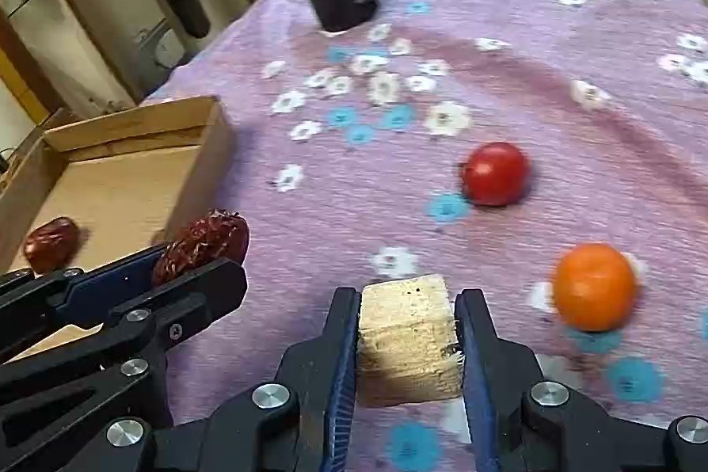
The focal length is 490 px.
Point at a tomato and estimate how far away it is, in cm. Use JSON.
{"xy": [496, 173], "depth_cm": 21.8}
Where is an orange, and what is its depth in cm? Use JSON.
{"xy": [596, 286], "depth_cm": 16.6}
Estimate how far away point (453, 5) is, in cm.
37.7
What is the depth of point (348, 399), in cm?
9.1
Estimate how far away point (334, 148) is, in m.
0.30
